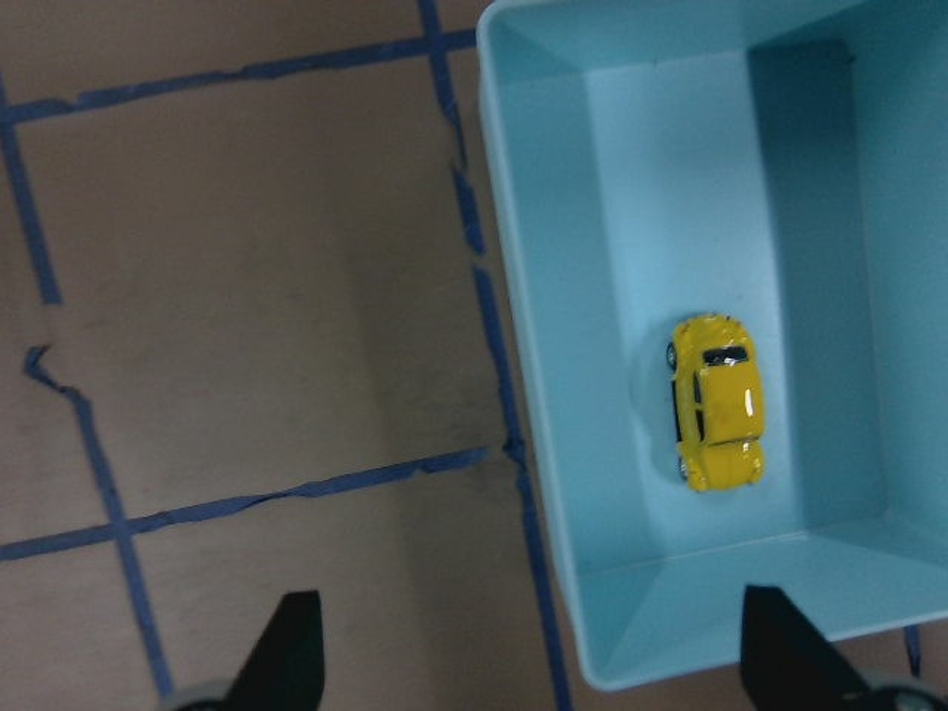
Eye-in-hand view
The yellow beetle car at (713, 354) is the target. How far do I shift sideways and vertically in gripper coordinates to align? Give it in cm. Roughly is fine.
12 centimeters to the right / 4 centimeters up
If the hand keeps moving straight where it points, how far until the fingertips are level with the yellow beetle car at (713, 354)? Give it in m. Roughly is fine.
0.23 meters
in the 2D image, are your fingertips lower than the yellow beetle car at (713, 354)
yes
